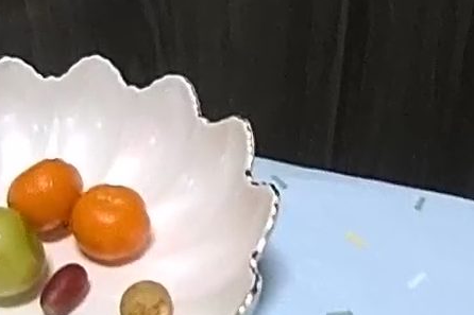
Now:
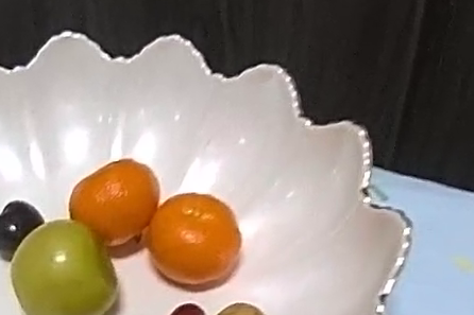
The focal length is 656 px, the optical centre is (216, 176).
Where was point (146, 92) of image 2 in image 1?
[73, 104]
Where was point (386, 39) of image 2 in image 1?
[312, 56]
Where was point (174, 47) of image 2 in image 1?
[96, 65]
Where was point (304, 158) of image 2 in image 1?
[202, 151]
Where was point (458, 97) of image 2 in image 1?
[380, 104]
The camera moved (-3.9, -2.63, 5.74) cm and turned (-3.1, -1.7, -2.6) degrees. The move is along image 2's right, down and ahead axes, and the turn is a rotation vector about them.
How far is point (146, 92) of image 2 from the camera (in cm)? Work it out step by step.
Same point in image 1: (73, 104)
Lens distortion: small
Corrected for the turn = (73, 104) rotated by (3.1, 1.7, 2.6) degrees = (96, 62)
Shift in x = 96 − 146 = -50 px
Pixels from centre = 96 − 216 = -120 px
Depth = (focal length × move right − pixels from centre × move ahead) ÷ shift = (656 × (-3.9) − (-120) × 5.74) ÷ (-50) = (-2558.4 − (-688.8)) ÷ (-50) = -1869.6 ÷ (-50) = 37.4 cm
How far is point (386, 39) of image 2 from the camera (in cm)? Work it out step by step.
Same point in image 1: (312, 56)
Lens distortion: too large to triangulate
Depth ≈ 63.4 cm
